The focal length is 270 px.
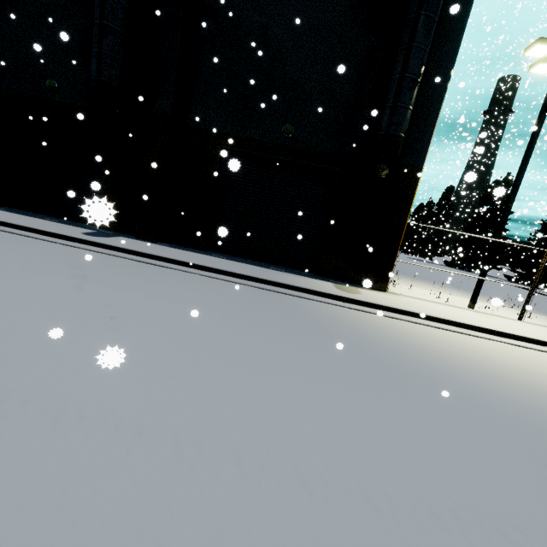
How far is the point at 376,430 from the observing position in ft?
11.7

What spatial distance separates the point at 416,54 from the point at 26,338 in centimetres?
1183

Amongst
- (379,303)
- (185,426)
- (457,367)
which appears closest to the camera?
(185,426)

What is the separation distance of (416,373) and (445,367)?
1092 mm

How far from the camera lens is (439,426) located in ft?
12.9

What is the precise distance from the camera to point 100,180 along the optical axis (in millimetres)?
12406

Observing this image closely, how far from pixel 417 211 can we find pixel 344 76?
158ft

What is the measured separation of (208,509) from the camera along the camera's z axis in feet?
7.41

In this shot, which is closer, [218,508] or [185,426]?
[218,508]

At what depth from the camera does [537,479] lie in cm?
330

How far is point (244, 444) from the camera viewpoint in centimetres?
295

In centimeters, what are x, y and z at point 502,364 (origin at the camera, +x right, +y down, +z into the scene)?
(569, 226, 680)

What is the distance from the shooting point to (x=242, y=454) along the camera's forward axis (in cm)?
282

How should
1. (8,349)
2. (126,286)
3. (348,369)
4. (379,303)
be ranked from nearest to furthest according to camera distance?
(8,349)
(348,369)
(126,286)
(379,303)

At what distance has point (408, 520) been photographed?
2504 millimetres

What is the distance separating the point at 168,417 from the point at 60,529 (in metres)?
1.22

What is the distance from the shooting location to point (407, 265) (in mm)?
28578

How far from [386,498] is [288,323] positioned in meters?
4.12

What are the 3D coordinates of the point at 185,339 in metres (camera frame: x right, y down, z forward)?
(-1.57, 1.17, 4.84)

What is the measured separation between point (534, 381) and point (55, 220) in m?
17.3

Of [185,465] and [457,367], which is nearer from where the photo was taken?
[185,465]

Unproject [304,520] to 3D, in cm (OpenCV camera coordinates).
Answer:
(27, 210, 232)

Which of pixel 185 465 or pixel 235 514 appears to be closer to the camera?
pixel 235 514
